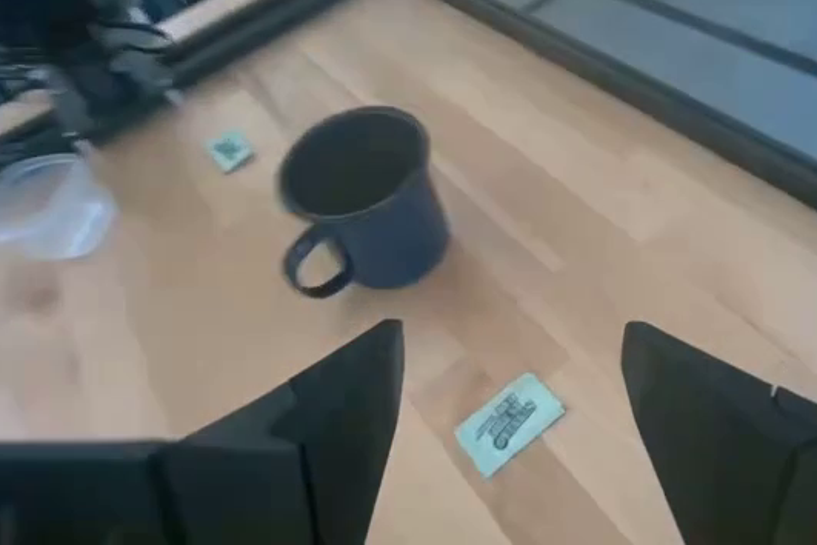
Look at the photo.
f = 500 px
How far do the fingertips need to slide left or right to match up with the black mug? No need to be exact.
Best guess: 0.10 m left.
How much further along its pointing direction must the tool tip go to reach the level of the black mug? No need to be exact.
Approx. 0.28 m.
